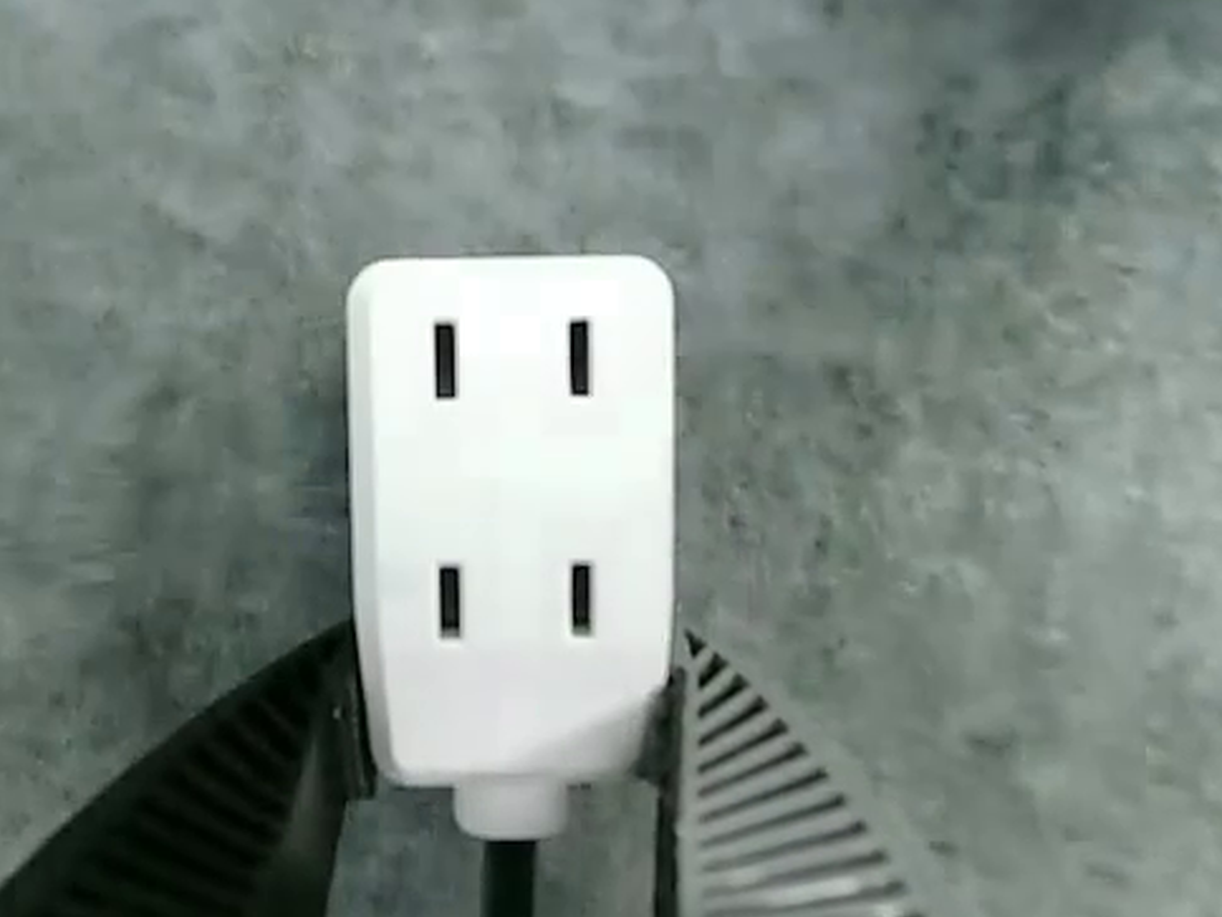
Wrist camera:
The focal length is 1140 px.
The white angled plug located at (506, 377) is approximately 0.03 metres in width.
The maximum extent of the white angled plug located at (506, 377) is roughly 0.06 metres.
